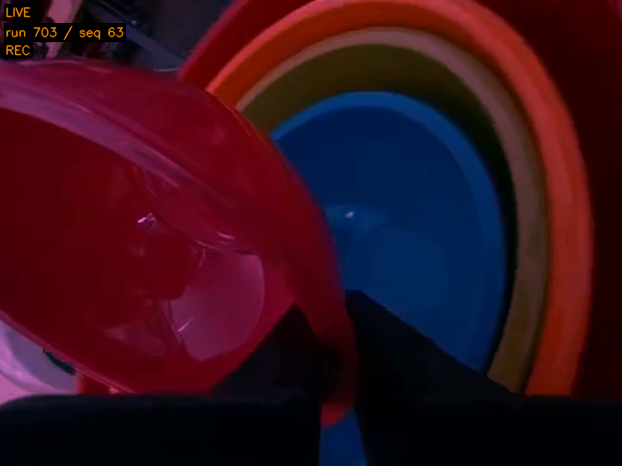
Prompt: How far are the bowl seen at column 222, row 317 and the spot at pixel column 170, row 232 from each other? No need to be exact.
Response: 3 cm

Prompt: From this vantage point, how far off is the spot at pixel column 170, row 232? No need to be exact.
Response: 14 cm

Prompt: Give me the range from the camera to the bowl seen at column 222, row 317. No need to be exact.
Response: 14 cm

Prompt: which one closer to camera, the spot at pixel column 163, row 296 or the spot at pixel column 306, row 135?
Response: the spot at pixel column 163, row 296

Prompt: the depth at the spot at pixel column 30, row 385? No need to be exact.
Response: 21 cm

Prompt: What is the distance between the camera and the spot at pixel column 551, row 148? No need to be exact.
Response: 9 cm

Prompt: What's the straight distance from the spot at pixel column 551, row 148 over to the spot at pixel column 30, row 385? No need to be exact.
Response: 25 cm

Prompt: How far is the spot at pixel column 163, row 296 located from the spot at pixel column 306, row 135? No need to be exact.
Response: 8 cm

